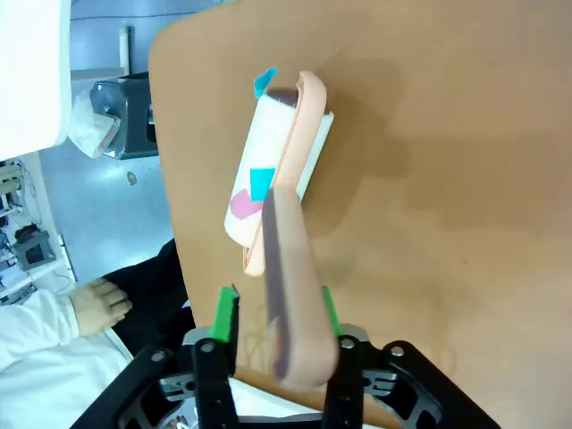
Could you estimate how far the surface at (456, 78) is from the camera? Round it. Answer in a sentence. Answer: As far as I can tell, the surface at (456, 78) is 16 cm from the camera.
Which is closer to where the photo was taken from, the surface at (478, 228) or the surface at (8, 263)? Answer in a sentence. Answer: In the comparison between the surface at (478, 228) and the surface at (8, 263), the closer to the camera is the surface at (478, 228).
Who's farther from the camera here, the surface at (515, 220) or the surface at (398, 297)? Answer in a sentence. Answer: Ranking the surface at (515, 220) and the surface at (398, 297) by depth, the farther comes out as the surface at (398, 297).
what is distance of the surface at (339, 200) to the camera
Round it. Answer in a sentence. Answer: The surface at (339, 200) sits 23 cm from the camera.
camera to the surface at (209, 346) distance pls
Round it. Answer in a sentence. Answer: The camera is separated from the surface at (209, 346) by 10 cm.
